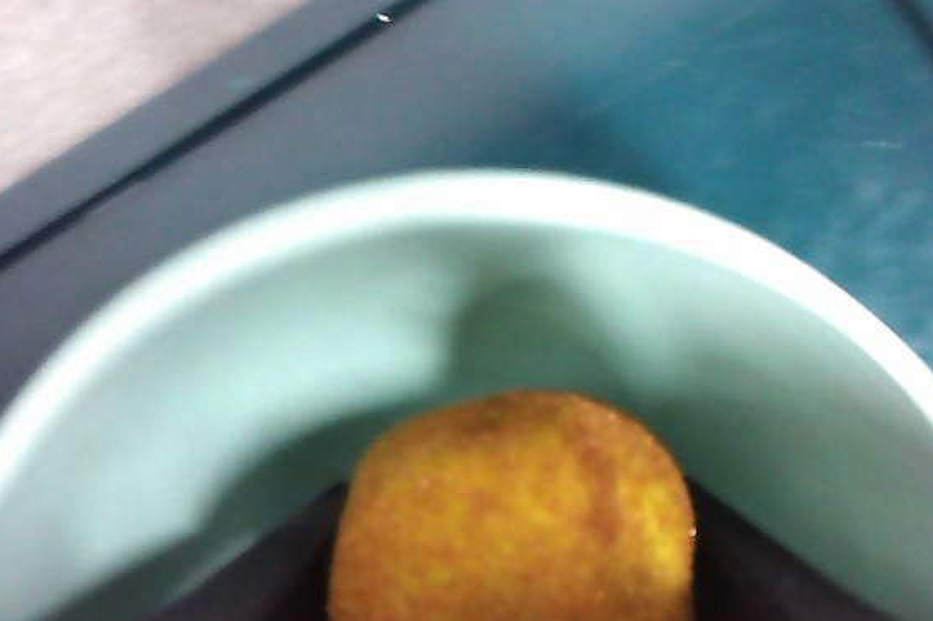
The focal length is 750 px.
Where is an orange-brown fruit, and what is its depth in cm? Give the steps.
Pixel: (510, 535)
Edge pixels: (332, 555), (693, 555)
Apparent size = 693 - 332 = 361 px
Real size ≈ 4.6 cm
Depth = focal length · real size / apparent size = 750 · 4.6 / 361 = 9.6 cm
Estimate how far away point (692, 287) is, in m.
0.110
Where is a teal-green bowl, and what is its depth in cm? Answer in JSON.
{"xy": [169, 337], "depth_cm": 10.0}
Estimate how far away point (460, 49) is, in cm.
14.8
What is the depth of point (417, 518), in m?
0.089
